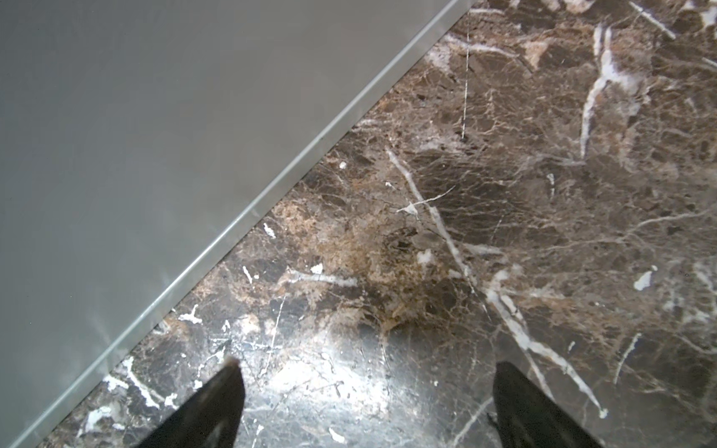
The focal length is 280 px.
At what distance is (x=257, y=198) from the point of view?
170mm

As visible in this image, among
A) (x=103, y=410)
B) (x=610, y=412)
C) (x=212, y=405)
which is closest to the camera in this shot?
(x=212, y=405)

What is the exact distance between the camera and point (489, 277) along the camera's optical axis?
152 mm

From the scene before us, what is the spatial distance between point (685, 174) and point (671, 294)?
6.0 centimetres

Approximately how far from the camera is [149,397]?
17.3 cm

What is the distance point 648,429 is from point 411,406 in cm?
11.9

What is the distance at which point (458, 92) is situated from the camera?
0.159 metres

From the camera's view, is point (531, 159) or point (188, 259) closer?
point (531, 159)

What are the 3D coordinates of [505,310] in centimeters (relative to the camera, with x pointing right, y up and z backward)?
(7.9, -4.4, -15.1)

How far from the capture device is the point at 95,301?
0.590ft

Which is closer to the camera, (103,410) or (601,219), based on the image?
(601,219)

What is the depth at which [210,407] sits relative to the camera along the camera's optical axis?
0.260 ft

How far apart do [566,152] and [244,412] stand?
0.743 feet

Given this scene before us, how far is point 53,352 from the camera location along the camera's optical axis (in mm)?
182

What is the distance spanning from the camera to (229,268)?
6.73 inches

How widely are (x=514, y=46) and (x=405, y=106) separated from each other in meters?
0.069

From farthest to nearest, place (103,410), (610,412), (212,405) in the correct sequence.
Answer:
1. (103,410)
2. (610,412)
3. (212,405)

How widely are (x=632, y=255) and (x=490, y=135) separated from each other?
9.5 centimetres

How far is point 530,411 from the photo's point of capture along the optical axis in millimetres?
72

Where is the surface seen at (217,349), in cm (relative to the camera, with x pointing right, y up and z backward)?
(-8.2, -6.9, -16.9)

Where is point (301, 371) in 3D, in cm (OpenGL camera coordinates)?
(-3.2, -7.8, -16.3)

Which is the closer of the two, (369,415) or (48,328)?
(369,415)

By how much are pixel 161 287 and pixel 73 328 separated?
0.062 meters
